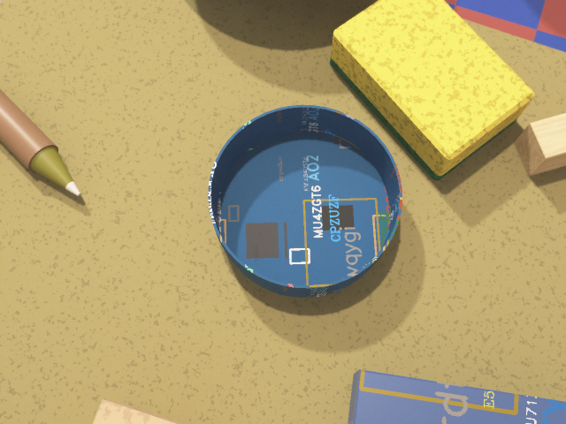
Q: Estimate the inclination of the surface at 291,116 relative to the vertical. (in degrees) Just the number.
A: 1
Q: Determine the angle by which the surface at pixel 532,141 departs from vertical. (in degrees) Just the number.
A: 1
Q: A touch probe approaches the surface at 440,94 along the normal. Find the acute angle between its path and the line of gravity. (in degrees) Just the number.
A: 0
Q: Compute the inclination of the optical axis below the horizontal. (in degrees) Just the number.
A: 72
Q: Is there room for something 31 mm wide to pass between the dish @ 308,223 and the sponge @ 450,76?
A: No.
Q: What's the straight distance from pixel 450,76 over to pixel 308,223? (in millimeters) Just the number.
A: 98
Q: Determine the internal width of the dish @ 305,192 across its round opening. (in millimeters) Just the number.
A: 86
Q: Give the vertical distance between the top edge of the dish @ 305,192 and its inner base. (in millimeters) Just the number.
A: 25
